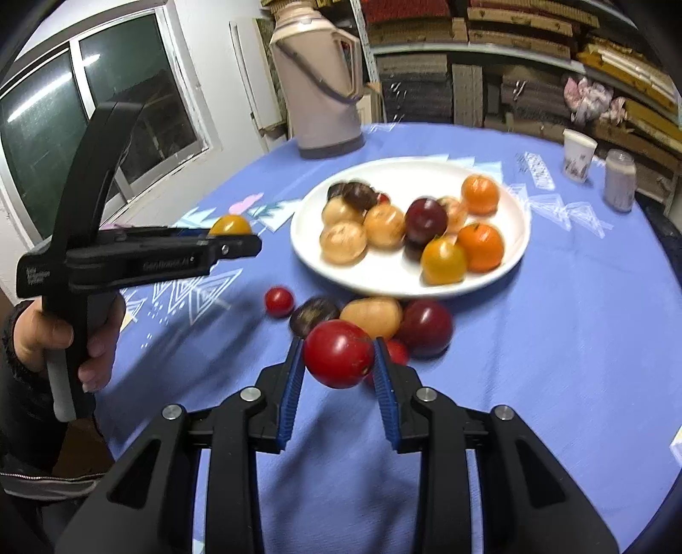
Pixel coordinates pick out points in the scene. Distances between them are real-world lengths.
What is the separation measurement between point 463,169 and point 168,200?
1.35m

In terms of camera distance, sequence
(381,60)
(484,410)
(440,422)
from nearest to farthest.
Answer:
(440,422), (484,410), (381,60)

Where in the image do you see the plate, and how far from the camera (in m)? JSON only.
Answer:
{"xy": [408, 169], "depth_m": 0.346}

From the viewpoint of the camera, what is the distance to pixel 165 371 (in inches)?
8.31

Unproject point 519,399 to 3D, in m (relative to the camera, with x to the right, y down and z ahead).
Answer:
(0.125, 0.082, 0.133)

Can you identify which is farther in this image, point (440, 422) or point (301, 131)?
point (301, 131)

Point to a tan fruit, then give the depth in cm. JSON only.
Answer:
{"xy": [372, 316], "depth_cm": 17.1}

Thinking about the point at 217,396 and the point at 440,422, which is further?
the point at 217,396

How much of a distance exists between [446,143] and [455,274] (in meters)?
0.43

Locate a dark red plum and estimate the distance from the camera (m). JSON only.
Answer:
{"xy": [428, 325], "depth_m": 0.162}

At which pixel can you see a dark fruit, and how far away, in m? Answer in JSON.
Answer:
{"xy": [313, 312], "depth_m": 0.203}

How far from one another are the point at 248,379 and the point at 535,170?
53.8 centimetres

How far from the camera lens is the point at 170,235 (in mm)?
176

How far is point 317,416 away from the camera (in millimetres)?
163

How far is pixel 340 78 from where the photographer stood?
0.42 metres

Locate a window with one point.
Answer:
(80, 126)

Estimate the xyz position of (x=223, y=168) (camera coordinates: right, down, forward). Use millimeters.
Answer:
(-666, -655, 1330)

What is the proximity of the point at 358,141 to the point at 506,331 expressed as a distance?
509 millimetres

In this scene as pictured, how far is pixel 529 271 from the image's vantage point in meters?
0.20

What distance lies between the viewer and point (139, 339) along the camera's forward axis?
0.25m

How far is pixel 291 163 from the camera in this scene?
1.815 ft

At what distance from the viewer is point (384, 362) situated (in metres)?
0.10

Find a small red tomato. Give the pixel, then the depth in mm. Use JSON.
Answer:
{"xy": [278, 301], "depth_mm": 225}
